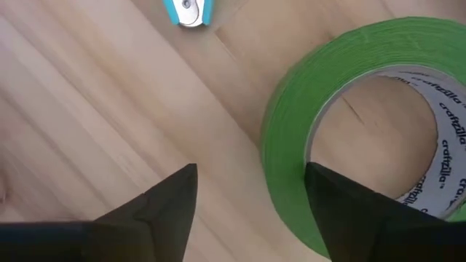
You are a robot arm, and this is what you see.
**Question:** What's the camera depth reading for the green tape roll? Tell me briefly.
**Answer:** About 0.10 metres.

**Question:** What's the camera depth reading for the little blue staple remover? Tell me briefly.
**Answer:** About 0.11 metres.

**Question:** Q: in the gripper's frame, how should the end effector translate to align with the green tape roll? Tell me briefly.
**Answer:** Approximately 0.07 metres to the right and 0.05 metres up.

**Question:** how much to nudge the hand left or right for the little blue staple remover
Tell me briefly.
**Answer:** It comes to 0.03 metres to the left.

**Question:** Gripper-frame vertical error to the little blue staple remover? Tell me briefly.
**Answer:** Move 0.07 metres up.

